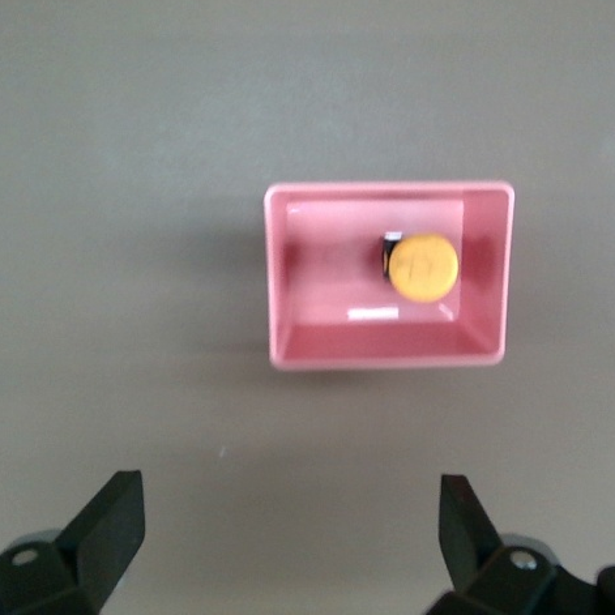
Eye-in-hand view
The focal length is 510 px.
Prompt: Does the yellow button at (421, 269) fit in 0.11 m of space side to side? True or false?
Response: true

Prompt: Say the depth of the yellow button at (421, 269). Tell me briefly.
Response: Its depth is about 0.289 m.

